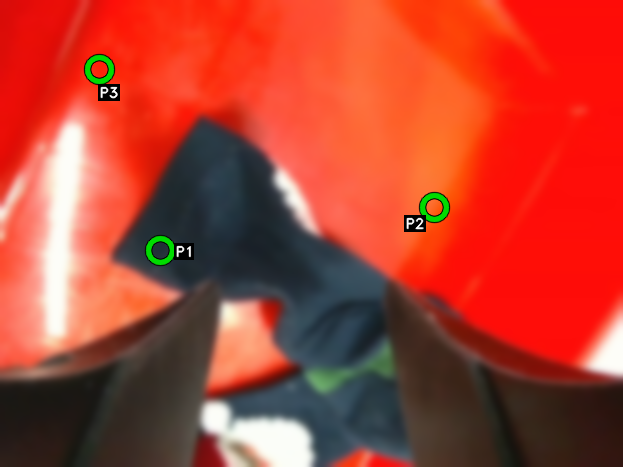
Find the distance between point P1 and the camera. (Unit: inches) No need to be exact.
6 in.
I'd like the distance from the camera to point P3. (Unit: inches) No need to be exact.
5 in.
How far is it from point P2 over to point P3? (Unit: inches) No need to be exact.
7 in.
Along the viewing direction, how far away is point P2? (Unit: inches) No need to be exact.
9 in.
